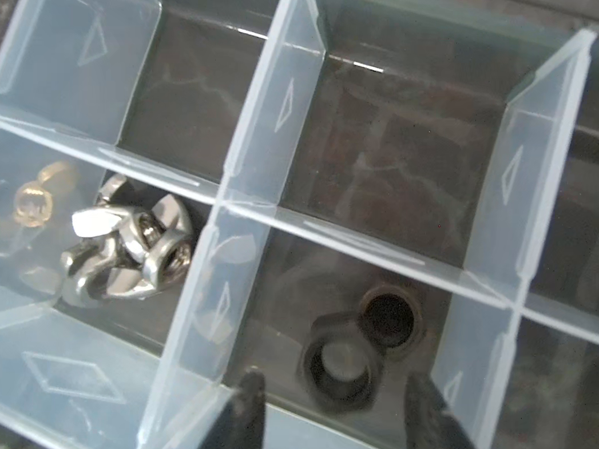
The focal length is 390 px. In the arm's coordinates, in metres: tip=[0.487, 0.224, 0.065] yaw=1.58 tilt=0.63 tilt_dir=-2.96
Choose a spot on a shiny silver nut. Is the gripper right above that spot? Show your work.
Shiny silver nut: pixel (167, 262)
Spot straight below the gripper: (343, 337)
Offset right in the picture ~ -0.062 m
Offset up in the picture ~ 0.027 m
Picture right, in the arm's axes = (cos(yaw), sin(yaw)) = (cos(1.58), sin(1.58)) = (-0.009, 1.000)
Picture up, in the arm's axes = (-sin(yaw), cos(yaw)) = (-1.000, -0.009)
Move = offset right * picture right + offset up * picture up = -0.062 * (-0.009, 1.000) + 0.027 * (-1.000, -0.009) = (-0.026, -0.062) m
New position = tip + move = (0.487, 0.224) + (-0.026, -0.062) = (0.461, 0.162) m
Distance to move = sqrt((-0.026)**2 + (-0.062)**2) = 0.067 m
Lined up (within 0.02 m)? 0.067 >= 0.02, so no
